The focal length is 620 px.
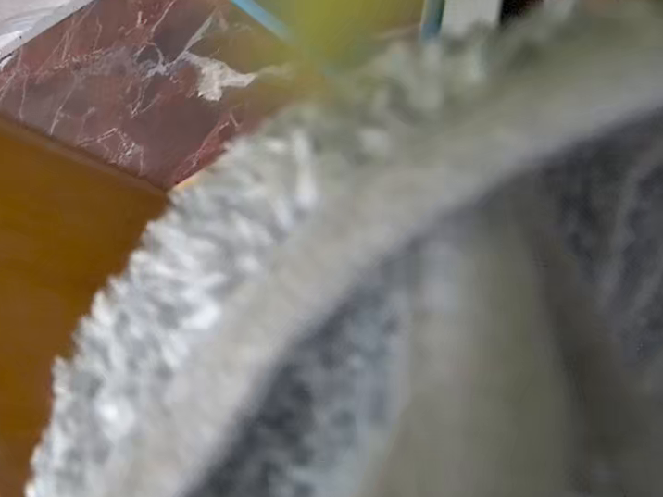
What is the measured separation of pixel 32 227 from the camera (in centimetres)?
9.1

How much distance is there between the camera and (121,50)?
0.391 metres

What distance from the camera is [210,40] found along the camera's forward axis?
13.82 inches

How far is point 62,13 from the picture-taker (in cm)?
44.4

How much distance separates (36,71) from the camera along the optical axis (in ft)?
1.456

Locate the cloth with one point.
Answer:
[431,429]

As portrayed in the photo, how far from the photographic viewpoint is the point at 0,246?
86 mm
